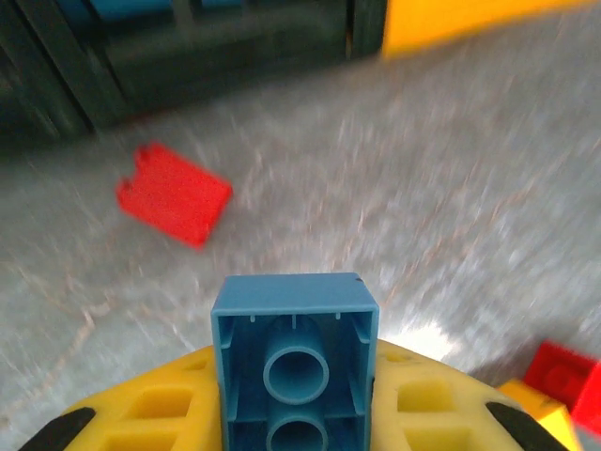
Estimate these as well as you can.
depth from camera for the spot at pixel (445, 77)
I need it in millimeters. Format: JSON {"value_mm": 194}
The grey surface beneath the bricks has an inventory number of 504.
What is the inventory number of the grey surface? The inventory number of the grey surface is 504.
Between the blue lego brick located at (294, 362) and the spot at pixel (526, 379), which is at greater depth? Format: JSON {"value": "spot at pixel (526, 379)"}
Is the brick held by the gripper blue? Yes, the held brick is blue.
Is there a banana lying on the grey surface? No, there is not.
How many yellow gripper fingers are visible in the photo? Two yellow gripper fingers are visible.
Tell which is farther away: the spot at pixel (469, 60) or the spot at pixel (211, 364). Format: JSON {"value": "spot at pixel (469, 60)"}
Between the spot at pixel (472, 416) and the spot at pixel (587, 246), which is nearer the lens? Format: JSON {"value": "spot at pixel (472, 416)"}
